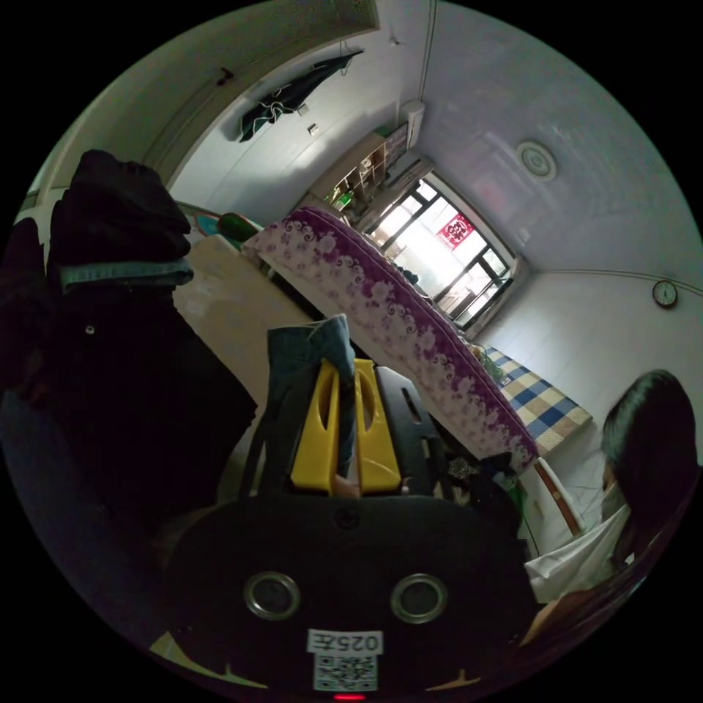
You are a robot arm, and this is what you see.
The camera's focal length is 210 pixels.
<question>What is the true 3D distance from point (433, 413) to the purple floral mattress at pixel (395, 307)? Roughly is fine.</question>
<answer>0.9 m</answer>
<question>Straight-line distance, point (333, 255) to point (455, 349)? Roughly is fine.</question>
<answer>1.2 m</answer>
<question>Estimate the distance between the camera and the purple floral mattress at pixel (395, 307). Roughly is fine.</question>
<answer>1.4 m</answer>
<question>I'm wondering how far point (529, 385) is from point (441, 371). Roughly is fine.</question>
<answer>2.3 m</answer>
